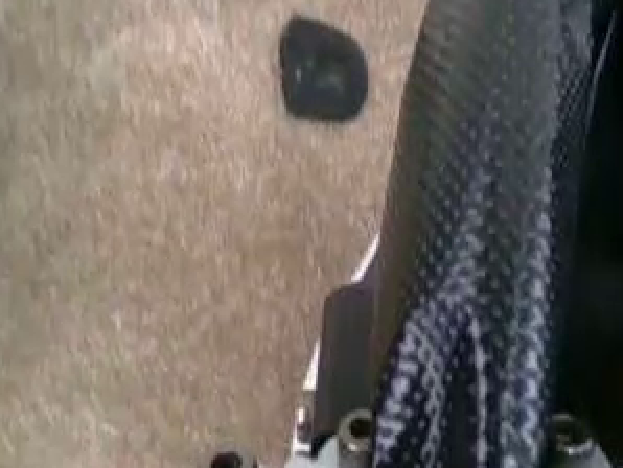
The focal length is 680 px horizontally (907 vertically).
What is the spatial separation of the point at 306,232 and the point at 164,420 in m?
0.119

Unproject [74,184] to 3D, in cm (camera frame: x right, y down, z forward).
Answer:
(-13.3, -2.0, 39.4)

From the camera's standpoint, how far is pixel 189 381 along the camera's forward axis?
37.2 cm

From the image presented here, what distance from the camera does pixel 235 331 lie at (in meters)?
0.387

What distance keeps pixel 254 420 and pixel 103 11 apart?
213 millimetres

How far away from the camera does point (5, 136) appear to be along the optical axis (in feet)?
1.294

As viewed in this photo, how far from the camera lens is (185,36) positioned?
440 millimetres

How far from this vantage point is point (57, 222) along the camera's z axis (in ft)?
1.262

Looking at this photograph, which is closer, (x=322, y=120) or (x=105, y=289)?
(x=105, y=289)

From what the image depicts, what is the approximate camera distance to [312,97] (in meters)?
0.447

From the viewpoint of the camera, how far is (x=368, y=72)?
464 mm

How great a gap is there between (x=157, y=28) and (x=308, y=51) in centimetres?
9.6

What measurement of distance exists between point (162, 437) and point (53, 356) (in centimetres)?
6.4

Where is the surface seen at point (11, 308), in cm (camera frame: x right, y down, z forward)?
(-15.6, 3.0, 36.4)

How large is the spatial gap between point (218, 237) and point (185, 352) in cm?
5.6

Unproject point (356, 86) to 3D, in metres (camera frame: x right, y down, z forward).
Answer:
(0.031, -0.074, 0.457)

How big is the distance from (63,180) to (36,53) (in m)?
0.065

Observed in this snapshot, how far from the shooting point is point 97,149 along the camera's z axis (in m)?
0.404

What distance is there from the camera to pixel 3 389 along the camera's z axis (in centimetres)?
35.0
